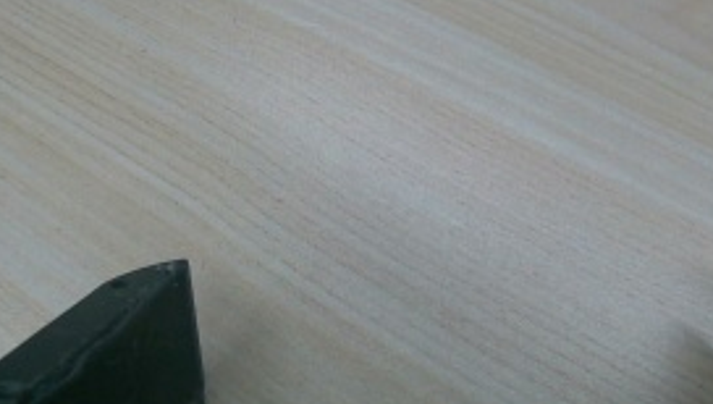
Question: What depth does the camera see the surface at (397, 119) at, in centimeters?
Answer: Close to 12.4 centimeters.

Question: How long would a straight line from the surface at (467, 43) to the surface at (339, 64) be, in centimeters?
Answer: Roughly 3.0 centimeters.

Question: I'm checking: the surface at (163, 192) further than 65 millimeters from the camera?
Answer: yes

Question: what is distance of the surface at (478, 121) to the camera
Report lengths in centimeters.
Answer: I'd say 12.2 centimeters.

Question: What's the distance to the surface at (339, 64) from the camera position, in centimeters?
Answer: It's 13.3 centimeters away.

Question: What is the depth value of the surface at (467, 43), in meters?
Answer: Looks like 0.134 meters.

